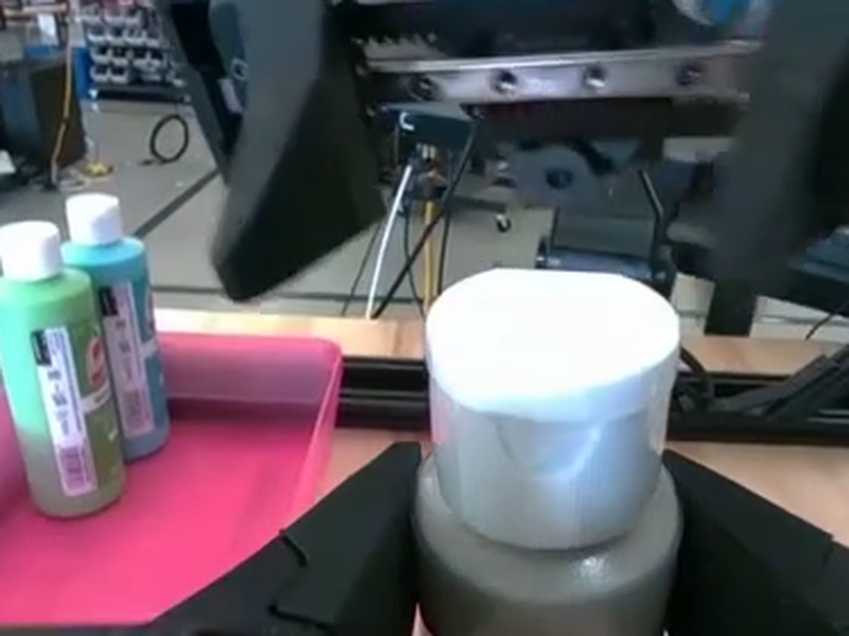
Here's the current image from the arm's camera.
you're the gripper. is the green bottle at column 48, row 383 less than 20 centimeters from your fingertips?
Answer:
No
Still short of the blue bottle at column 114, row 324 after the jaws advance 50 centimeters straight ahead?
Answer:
No
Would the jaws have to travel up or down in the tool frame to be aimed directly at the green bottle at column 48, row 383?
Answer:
Down
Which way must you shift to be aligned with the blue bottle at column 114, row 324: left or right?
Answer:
left
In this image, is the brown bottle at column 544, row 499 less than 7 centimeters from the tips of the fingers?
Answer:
Yes
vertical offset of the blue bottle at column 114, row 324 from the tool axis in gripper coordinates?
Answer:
Down by 7.5 centimeters
